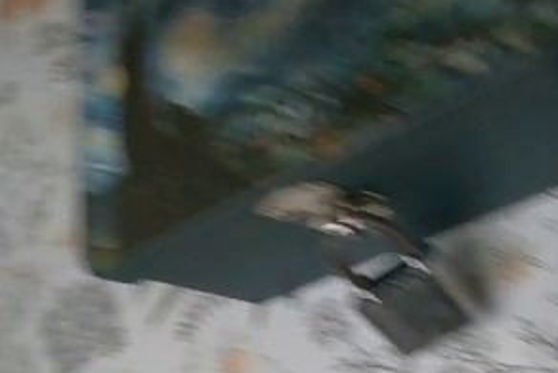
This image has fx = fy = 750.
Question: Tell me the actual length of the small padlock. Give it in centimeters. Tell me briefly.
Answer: At its longest, the small padlock measures roughly 4.8 cm.

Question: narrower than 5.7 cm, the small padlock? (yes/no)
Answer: yes

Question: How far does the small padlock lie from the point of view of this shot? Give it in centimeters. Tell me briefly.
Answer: Looking through the camera, the small padlock is about 21.8 cm away.

